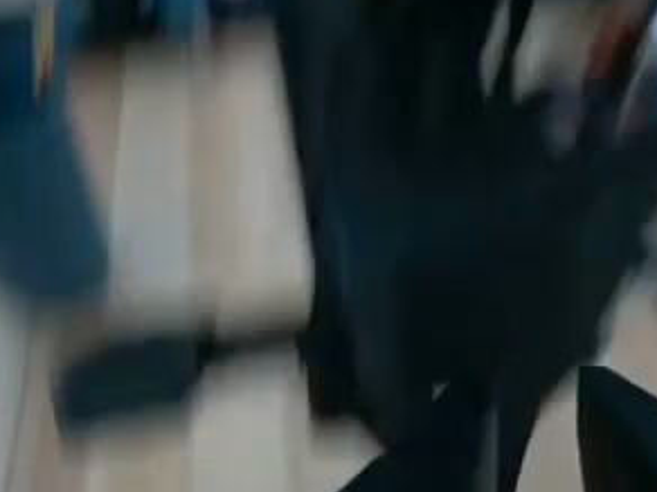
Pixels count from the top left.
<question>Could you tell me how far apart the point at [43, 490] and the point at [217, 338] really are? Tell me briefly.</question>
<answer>7.5 inches</answer>
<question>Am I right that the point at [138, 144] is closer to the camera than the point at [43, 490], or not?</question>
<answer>No</answer>
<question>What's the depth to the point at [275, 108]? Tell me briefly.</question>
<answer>About 20.9 inches.</answer>
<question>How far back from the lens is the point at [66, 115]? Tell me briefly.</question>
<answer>Somewhere near 14.5 inches.</answer>
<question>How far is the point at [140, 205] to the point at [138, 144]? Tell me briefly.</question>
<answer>Close to 2.4 inches.</answer>
